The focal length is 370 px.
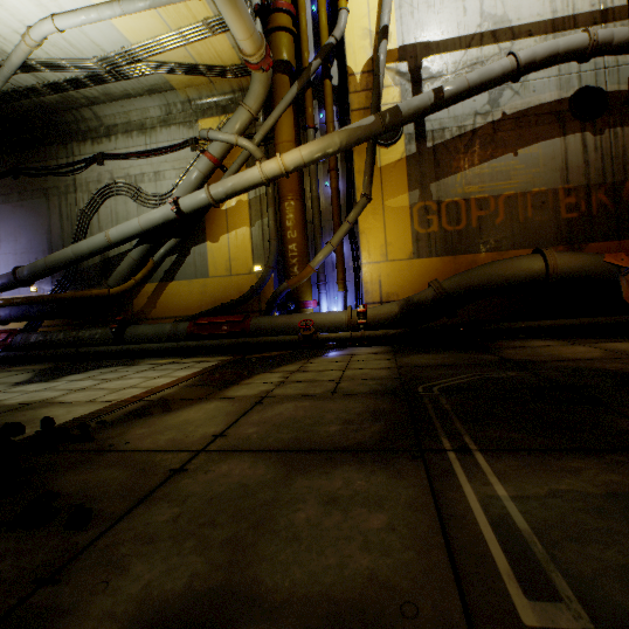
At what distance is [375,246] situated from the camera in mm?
9741

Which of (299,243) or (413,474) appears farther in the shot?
(299,243)

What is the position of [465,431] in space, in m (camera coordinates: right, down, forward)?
(1.06, 0.82, 2.66)

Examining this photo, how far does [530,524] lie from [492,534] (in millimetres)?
185

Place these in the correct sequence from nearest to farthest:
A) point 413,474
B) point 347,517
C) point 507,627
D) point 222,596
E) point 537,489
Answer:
point 507,627 → point 222,596 → point 347,517 → point 537,489 → point 413,474

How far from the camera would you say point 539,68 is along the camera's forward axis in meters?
8.01

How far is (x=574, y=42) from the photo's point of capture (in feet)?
25.2

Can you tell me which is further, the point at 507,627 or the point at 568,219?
the point at 568,219

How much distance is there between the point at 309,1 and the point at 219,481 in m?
12.6

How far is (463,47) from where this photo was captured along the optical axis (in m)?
9.19

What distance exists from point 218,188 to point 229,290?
2772mm

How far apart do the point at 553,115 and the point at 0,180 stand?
1594 cm

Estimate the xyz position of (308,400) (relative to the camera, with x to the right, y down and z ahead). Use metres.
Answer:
(-0.07, 0.87, 3.85)

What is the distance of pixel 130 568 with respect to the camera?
1.47 m

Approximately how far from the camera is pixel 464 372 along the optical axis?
468 centimetres

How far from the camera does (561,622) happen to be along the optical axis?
1.11 metres

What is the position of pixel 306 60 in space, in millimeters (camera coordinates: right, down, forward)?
(-208, -6879, 9911)

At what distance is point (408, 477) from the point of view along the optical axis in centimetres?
205

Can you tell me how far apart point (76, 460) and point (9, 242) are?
1246 centimetres

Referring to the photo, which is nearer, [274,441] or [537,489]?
[537,489]

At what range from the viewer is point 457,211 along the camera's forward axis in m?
9.36

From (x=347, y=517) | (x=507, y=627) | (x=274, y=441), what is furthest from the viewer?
(x=274, y=441)

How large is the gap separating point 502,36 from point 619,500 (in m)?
11.1
